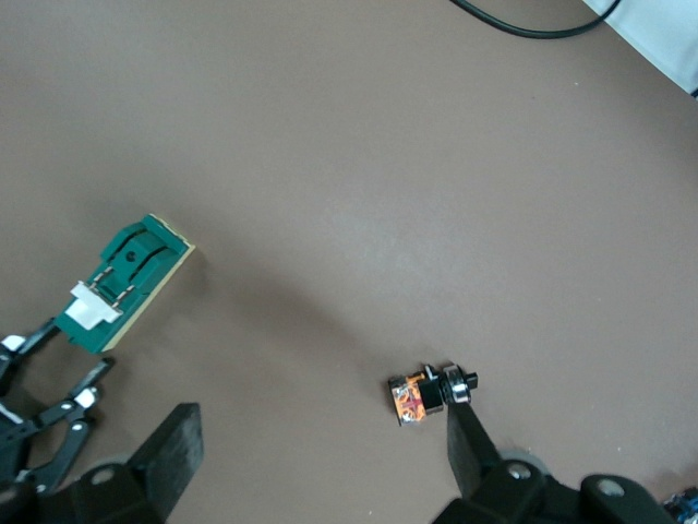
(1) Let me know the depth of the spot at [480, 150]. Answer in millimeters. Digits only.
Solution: 387
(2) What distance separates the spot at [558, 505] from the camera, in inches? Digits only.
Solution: 3.9
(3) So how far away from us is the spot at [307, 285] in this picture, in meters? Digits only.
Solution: 0.383
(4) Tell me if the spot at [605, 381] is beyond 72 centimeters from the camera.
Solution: no
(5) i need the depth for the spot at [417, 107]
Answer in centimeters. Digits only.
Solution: 38.3
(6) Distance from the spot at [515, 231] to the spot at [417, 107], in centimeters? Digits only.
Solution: 14.6
